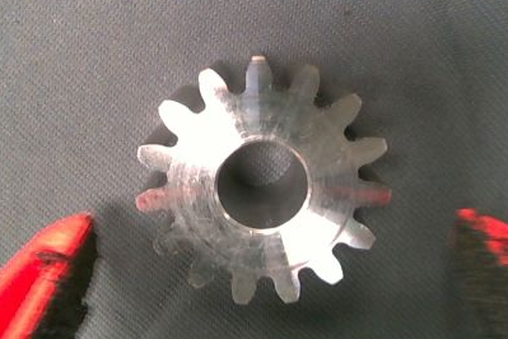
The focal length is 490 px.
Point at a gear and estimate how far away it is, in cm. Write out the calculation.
Position in the image: (270, 117)
Opposite edges: (193, 249), (346, 96)
Size in the image = sqrt((346 - 193)**2 + (249 - 96)**2) = 216 px
Physical size ~ 3.8 cm
Distance from the camera = focal length * physical size / size in the image = 490 * 3.8 / 216 = 8.6 cm
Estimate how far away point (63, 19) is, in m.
0.105
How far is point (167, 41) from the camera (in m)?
0.105
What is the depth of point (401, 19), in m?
0.102
